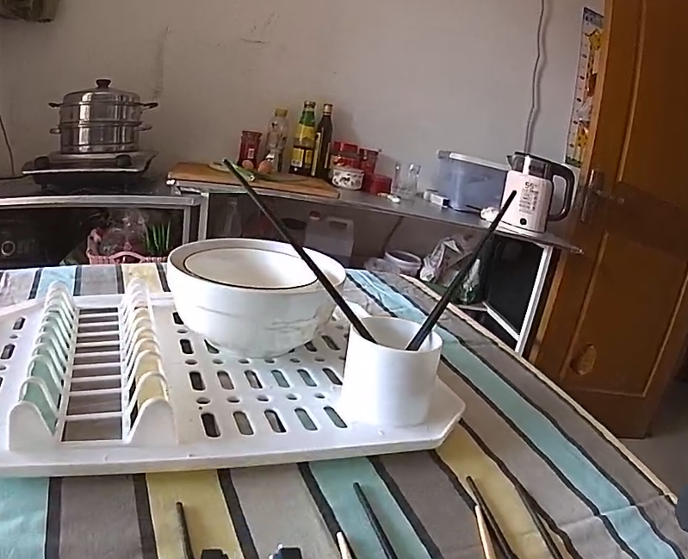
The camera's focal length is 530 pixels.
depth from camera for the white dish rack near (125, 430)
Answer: 1.0 feet
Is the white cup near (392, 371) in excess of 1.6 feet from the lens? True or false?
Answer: False
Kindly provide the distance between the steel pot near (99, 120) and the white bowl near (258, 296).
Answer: 3.9 feet
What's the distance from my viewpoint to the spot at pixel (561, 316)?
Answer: 5.6 feet
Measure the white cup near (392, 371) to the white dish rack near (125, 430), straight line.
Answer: 0.6 feet
